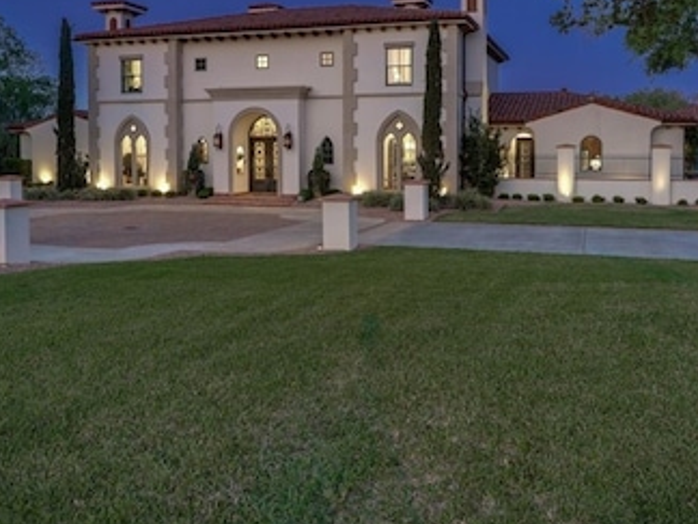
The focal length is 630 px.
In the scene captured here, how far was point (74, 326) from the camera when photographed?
6286 millimetres

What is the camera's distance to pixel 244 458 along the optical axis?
3.64m

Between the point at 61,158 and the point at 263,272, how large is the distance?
19.0m

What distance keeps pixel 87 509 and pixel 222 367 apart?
2004 millimetres

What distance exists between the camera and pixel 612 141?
75.1ft

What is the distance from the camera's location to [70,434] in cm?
395

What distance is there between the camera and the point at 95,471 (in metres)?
3.49

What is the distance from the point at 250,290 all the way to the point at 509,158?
722 inches

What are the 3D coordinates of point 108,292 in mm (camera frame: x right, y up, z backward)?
(-2919, -318, -7895)

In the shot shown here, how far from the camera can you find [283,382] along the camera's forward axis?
476 cm

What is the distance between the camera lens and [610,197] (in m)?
22.3

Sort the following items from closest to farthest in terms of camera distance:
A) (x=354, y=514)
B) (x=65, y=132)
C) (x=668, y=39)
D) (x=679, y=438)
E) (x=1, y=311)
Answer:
(x=354, y=514) < (x=679, y=438) < (x=1, y=311) < (x=668, y=39) < (x=65, y=132)

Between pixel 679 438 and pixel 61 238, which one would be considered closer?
pixel 679 438

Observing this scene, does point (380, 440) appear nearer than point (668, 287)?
Yes

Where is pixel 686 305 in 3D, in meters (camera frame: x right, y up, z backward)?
(3.54, -0.42, -6.71)

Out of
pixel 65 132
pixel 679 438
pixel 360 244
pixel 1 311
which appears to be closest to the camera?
pixel 679 438

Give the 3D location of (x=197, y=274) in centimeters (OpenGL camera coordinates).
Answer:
(-213, -13, -905)

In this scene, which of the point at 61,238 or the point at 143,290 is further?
the point at 61,238

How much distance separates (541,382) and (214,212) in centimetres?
1635

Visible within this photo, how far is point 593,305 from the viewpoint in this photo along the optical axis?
6.84m

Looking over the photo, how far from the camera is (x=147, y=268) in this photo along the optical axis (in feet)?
31.8

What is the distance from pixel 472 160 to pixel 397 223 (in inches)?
263

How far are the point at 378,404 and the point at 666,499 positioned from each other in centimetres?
179
